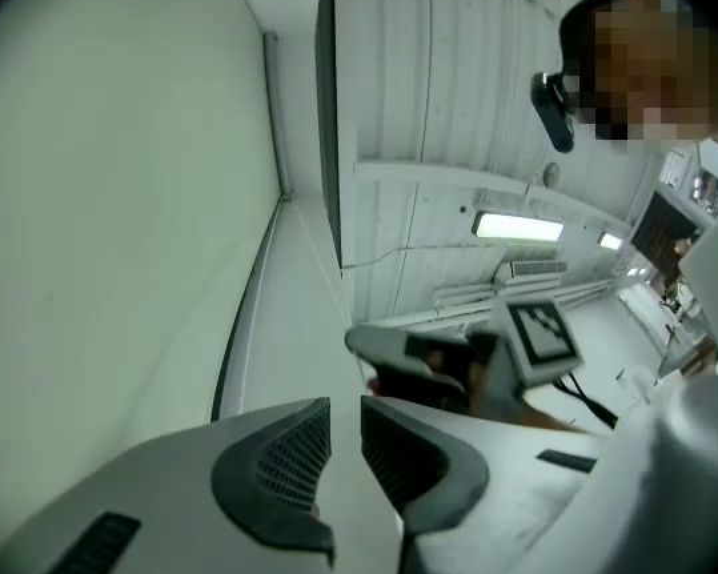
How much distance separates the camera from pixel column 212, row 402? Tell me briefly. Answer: Looks like 0.217 m.
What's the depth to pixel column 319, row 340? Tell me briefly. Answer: Pixel column 319, row 340 sits about 0.349 m away.
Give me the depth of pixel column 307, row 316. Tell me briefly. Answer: The depth is 0.391 m.
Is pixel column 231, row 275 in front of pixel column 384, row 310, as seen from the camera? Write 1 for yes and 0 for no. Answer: 1
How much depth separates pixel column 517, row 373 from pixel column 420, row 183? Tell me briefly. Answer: Roughly 1.278 m.
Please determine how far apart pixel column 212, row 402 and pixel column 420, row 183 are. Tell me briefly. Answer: Close to 1.635 m.
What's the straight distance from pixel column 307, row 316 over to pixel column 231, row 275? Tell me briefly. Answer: Looks like 0.169 m.
